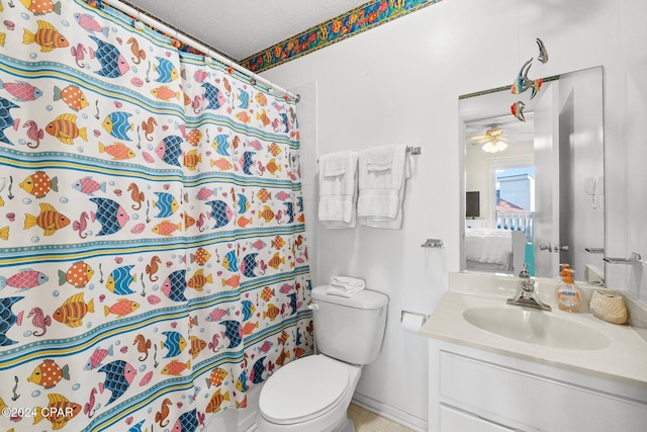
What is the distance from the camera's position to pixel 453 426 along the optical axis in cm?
95

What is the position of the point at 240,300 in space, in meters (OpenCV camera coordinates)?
(-0.43, 0.44, 1.40)

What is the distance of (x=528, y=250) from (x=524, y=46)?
93 centimetres

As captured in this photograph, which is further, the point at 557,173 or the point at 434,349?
the point at 557,173

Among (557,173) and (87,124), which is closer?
(87,124)

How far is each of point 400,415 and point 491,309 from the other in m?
0.87

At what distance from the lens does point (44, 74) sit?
83cm

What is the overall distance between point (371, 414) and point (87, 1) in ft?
7.73

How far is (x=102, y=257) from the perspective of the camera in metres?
0.95

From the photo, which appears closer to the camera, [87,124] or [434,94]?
[87,124]

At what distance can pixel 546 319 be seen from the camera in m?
1.10

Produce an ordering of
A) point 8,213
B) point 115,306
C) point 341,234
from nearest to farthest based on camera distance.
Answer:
point 8,213, point 115,306, point 341,234

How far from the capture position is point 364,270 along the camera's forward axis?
1.67 metres

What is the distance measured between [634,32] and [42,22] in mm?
1983

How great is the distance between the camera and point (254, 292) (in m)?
1.56

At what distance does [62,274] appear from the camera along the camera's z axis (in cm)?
85

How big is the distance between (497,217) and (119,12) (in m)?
1.85

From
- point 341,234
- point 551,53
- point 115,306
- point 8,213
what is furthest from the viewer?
point 341,234

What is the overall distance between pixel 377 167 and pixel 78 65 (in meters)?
1.28

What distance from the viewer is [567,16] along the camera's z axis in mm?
1153

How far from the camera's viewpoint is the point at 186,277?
4.00 ft

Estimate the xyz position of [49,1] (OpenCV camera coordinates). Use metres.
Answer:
(-0.85, -0.66, 0.84)

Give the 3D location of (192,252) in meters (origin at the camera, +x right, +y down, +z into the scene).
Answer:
(-0.61, 0.17, 1.27)
